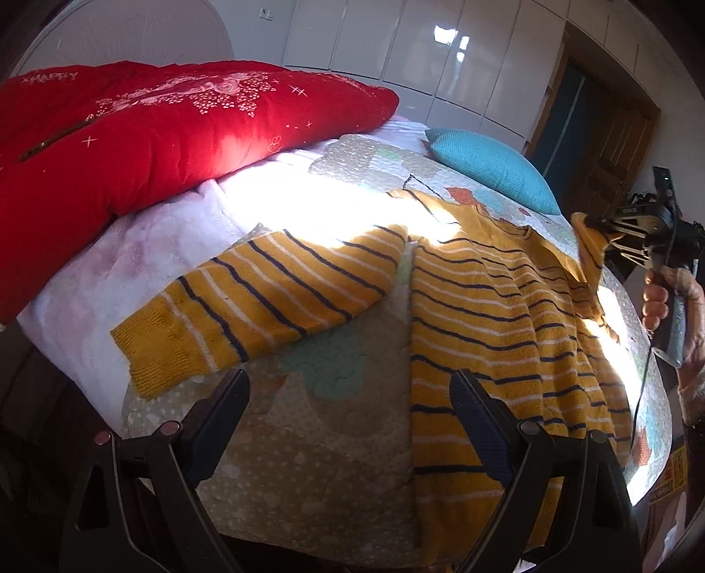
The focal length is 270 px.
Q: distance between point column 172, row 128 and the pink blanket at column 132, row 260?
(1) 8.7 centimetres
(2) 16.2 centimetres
2
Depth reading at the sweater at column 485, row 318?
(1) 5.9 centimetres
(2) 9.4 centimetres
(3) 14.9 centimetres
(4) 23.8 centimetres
4
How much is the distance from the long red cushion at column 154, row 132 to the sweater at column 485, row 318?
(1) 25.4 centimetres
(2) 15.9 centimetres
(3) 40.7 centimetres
3
